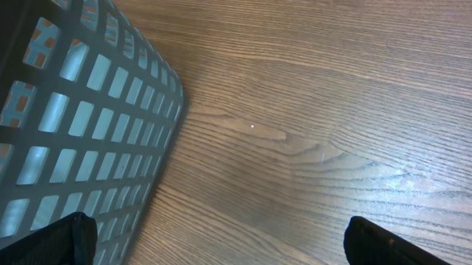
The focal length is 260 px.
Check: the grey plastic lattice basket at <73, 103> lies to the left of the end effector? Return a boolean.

true

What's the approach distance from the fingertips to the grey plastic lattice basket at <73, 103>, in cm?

9.8 cm

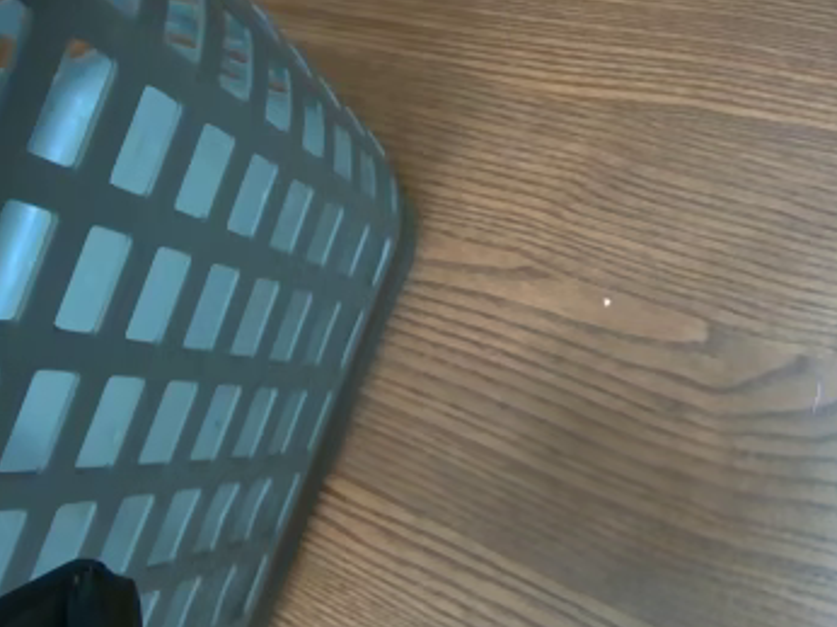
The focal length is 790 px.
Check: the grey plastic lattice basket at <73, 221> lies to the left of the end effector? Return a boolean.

true

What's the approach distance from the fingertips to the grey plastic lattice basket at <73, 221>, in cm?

10.0 cm

